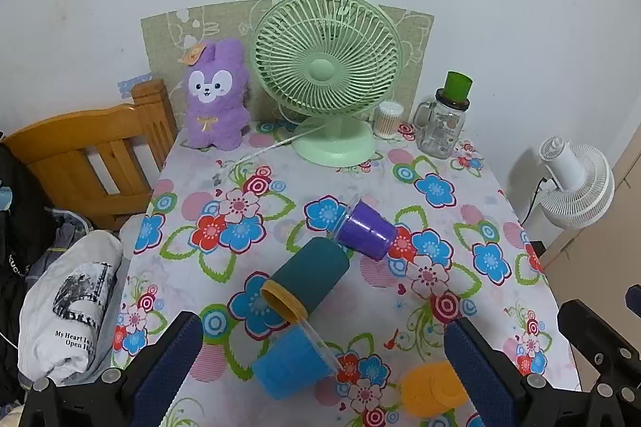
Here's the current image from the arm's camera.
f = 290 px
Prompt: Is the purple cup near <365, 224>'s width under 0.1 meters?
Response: Yes.

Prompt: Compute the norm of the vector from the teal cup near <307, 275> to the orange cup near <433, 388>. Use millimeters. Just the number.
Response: 193

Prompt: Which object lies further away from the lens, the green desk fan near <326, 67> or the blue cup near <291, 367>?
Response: green desk fan

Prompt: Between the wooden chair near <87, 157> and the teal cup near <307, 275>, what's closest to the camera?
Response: teal cup

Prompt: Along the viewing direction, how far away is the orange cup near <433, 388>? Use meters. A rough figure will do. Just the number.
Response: 0.24

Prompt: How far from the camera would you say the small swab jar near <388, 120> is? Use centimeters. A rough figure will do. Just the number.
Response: 58

